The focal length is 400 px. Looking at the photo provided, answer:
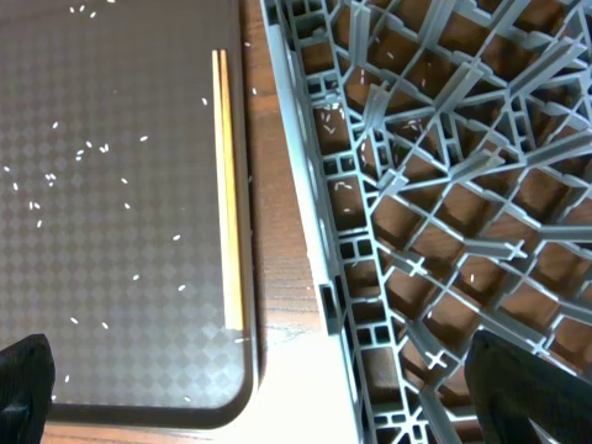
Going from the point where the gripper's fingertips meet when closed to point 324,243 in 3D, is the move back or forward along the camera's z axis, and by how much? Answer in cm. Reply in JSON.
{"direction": "forward", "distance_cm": 15.1}

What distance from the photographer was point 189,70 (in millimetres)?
348

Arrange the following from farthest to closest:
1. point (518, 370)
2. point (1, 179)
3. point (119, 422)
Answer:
point (1, 179) → point (119, 422) → point (518, 370)

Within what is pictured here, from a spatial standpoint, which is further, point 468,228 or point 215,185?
point 215,185

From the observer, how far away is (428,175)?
316 mm

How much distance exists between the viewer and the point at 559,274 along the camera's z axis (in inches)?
12.18

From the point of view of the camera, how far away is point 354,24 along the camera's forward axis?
25.6 centimetres

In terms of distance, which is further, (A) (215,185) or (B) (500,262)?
(A) (215,185)

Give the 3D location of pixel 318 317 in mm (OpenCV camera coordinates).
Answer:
(18, 78, 330)

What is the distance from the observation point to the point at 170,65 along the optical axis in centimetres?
35.1

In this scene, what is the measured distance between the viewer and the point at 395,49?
0.325 m

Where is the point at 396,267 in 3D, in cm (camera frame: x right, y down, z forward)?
(7.4, 3.3, 30.5)

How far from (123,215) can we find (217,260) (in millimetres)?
98

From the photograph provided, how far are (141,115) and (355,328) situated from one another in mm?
261

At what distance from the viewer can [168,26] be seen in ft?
1.156

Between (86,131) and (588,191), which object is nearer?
(588,191)

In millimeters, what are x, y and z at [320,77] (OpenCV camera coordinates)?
(19, -115, 321)

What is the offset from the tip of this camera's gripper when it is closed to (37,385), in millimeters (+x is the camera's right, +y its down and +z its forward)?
(-46, 0, -15)

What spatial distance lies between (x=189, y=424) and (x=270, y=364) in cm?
8.8

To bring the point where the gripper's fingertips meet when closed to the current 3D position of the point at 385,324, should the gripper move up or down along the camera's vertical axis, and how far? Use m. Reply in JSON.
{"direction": "down", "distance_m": 0.043}

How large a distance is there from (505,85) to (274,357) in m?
0.274

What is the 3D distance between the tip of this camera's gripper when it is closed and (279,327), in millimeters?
245

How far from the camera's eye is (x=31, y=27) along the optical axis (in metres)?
0.370

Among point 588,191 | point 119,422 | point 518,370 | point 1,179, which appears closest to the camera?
point 518,370

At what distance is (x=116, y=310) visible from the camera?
0.350m

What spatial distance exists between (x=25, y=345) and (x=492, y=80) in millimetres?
330

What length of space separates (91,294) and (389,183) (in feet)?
0.911
